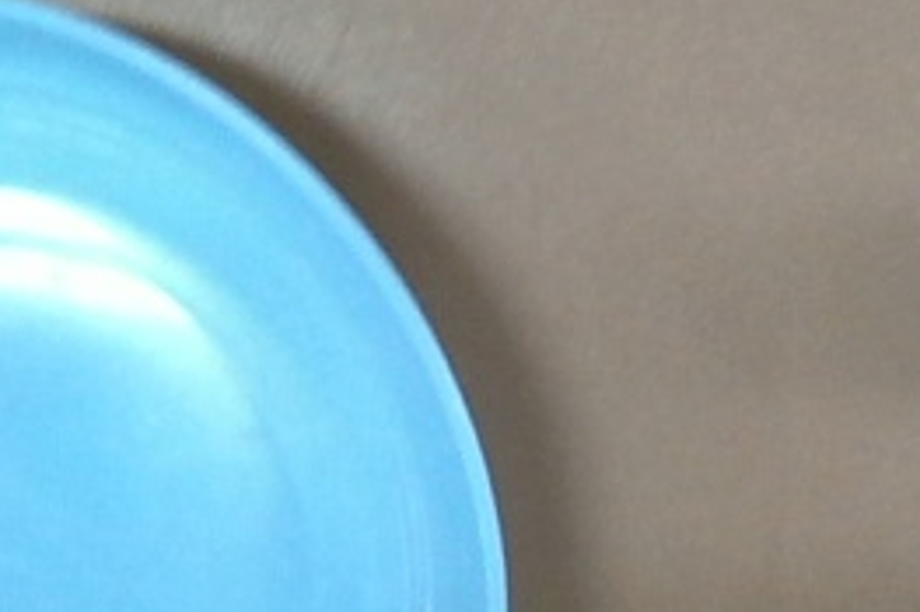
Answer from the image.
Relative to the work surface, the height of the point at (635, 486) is 0 inches.
